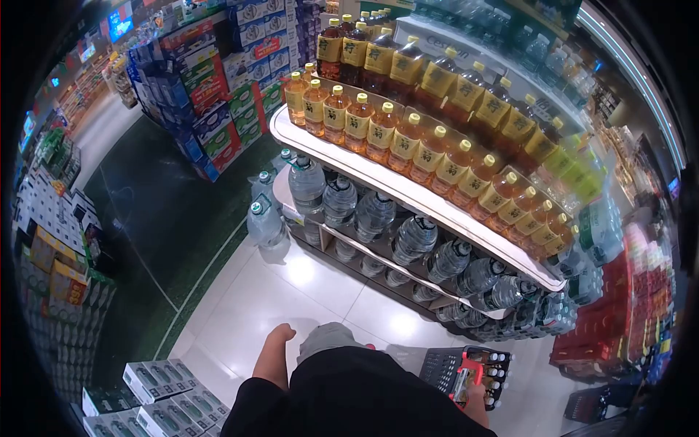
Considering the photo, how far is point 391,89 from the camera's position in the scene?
587 millimetres

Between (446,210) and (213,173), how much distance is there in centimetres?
186.0

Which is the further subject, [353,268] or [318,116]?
[353,268]

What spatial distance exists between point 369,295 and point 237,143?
5.776 ft

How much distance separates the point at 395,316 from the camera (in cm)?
143.7

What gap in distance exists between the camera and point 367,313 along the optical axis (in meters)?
1.44

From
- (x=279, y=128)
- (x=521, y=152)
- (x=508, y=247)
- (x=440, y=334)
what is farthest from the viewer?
(x=440, y=334)

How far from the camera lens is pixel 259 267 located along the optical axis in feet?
4.90

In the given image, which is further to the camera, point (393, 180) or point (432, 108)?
point (393, 180)

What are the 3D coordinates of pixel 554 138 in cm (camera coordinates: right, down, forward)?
(54.4, -22.5, 39.4)

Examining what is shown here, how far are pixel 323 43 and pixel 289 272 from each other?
1372 mm

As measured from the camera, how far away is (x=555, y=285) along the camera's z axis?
2.052 feet

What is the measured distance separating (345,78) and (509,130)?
1.719ft

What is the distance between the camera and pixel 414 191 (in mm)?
712

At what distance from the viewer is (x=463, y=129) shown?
0.57 metres

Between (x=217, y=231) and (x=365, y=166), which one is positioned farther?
(x=217, y=231)

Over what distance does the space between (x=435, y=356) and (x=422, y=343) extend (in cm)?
22.7

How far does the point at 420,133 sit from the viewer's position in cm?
62.6

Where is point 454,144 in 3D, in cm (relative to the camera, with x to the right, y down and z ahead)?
(29.8, -23.0, 59.7)

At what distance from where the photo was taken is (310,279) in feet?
4.89

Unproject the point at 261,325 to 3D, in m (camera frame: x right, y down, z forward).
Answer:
(-0.644, 0.720, 1.323)

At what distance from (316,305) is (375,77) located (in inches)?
53.44

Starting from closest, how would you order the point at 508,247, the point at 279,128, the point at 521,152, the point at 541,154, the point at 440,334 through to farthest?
1. the point at 541,154
2. the point at 521,152
3. the point at 508,247
4. the point at 279,128
5. the point at 440,334
